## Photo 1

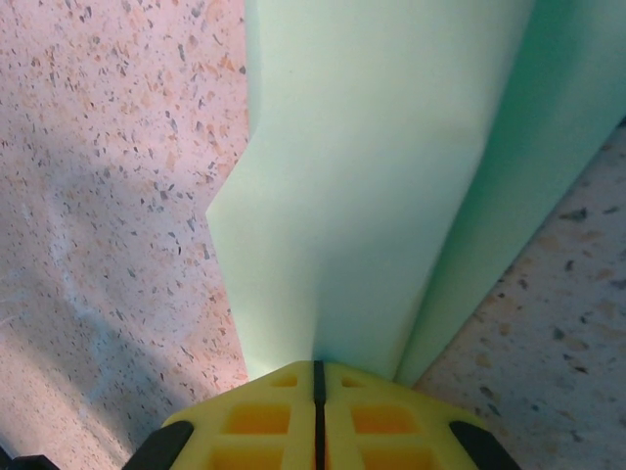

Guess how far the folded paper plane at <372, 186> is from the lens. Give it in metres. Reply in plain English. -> The camera is separated from the folded paper plane at <372, 186> by 0.070m.
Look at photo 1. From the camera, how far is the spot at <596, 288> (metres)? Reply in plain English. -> Seen from the camera, the spot at <596, 288> lies at a depth of 0.056m.
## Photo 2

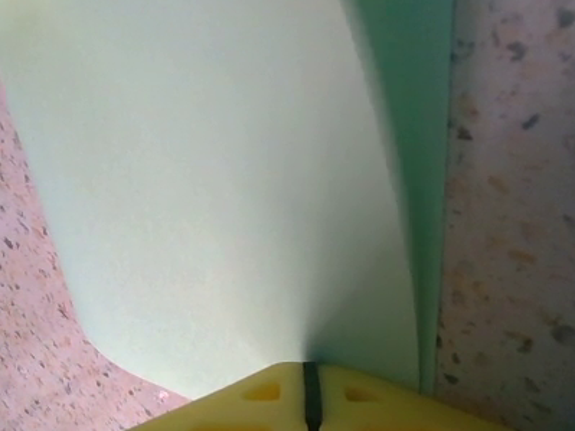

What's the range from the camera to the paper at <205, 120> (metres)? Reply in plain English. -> Looking through the camera, the paper at <205, 120> is about 0.083m away.
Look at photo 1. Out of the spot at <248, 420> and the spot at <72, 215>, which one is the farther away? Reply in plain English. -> Comparing the spot at <248, 420> with the spot at <72, 215>, the object at greater depth is the spot at <72, 215>.
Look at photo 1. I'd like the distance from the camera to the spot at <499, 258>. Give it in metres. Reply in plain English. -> Seen from the camera, the spot at <499, 258> lies at a depth of 0.063m.
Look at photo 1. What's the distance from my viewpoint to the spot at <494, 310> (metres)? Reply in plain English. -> From where the picture was taken, the spot at <494, 310> is about 0.066m away.
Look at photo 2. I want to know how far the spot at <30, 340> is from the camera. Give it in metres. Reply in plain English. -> The z-distance from the camera to the spot at <30, 340> is 0.178m.
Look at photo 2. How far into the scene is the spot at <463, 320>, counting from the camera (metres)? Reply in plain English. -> The depth of the spot at <463, 320> is 0.071m.
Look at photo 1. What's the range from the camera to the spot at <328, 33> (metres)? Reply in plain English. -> Measured from the camera, the spot at <328, 33> is 0.067m away.
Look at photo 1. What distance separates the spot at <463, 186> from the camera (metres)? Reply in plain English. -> The range from the camera to the spot at <463, 186> is 0.063m.
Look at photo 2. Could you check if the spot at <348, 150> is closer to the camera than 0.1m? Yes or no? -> Yes.
